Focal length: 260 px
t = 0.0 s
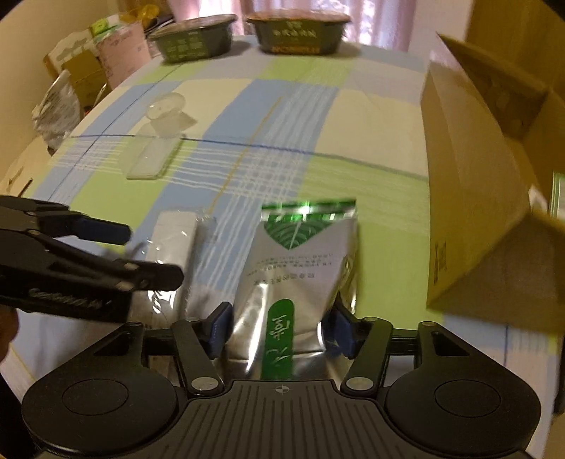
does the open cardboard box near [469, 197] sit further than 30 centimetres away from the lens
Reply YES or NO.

NO

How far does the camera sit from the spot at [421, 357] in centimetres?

6.5 centimetres

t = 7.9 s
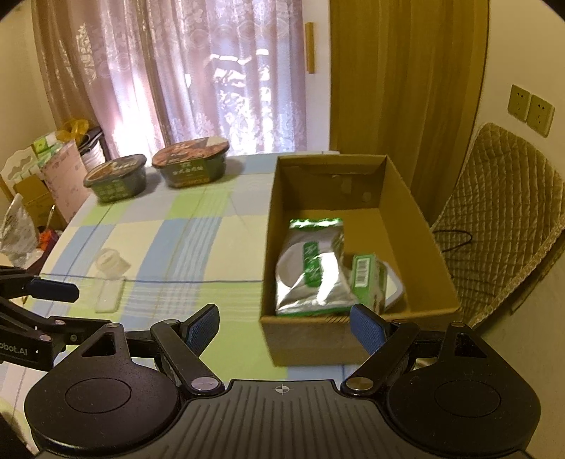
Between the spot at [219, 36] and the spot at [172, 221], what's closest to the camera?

the spot at [172, 221]

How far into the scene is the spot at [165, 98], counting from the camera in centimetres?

129.6 centimetres

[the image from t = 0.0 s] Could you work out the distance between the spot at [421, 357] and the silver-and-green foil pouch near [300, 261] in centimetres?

7.8 centimetres

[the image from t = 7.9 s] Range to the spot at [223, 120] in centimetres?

148.7 centimetres

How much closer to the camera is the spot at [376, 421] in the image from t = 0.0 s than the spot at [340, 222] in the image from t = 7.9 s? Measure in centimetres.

33.7 centimetres

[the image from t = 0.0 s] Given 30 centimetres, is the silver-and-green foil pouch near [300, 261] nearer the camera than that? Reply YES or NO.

YES

